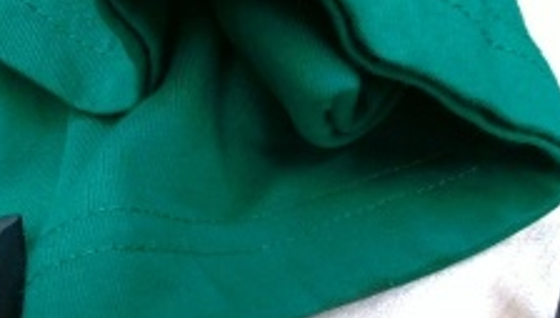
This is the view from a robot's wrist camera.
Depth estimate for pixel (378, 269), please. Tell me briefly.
9.0 centimetres, roughly.

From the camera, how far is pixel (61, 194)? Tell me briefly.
8.2 centimetres or so.

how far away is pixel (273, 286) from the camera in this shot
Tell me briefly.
Estimated at 8.6 centimetres.

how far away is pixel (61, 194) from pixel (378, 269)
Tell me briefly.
It comes to 5.2 centimetres.

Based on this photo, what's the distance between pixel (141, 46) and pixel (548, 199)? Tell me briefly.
It's about 6.9 centimetres.

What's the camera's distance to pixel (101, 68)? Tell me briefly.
Roughly 9.1 centimetres.

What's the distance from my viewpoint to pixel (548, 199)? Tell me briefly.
Roughly 8.9 centimetres from the viewpoint.

